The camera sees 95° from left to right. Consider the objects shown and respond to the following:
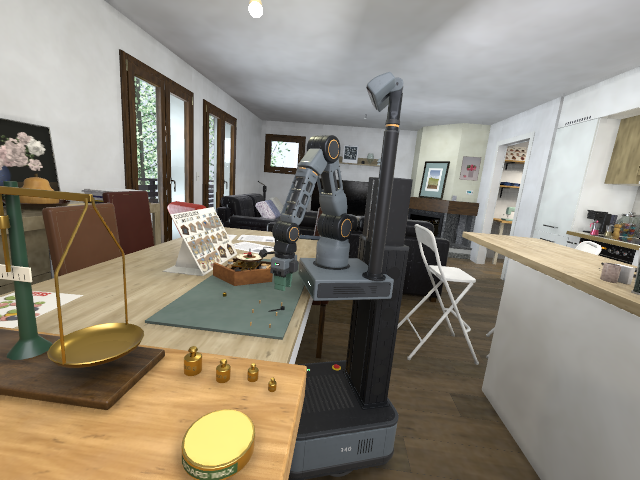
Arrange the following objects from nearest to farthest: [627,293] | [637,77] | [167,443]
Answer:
[167,443]
[627,293]
[637,77]

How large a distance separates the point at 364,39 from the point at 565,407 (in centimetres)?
285.9

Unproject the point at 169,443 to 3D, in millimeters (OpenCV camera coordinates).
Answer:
(-197, 267, 385)

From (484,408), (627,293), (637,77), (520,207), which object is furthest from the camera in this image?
(520,207)

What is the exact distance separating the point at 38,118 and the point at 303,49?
2.19m

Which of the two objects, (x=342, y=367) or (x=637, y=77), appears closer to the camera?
(x=342, y=367)

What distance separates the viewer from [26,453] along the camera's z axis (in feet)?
1.17

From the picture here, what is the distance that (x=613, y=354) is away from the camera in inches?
40.32

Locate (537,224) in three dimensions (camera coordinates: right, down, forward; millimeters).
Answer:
(2814, -201, 3800)

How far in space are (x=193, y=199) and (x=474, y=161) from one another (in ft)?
15.85

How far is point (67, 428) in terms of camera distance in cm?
39.4

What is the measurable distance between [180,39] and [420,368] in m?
3.61

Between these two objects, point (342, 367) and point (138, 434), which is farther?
point (342, 367)

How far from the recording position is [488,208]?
5116mm

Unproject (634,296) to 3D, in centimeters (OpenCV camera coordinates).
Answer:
(109.8, 19.7, 102.6)

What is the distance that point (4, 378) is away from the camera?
0.45 metres

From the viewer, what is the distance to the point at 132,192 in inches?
80.35

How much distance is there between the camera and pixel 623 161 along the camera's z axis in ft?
9.61

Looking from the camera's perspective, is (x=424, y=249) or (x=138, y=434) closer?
(x=138, y=434)

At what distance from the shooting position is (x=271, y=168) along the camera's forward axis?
672.9 centimetres

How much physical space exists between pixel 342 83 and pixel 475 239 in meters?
2.68

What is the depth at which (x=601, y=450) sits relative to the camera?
103.4cm

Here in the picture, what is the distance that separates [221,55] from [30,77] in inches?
71.61
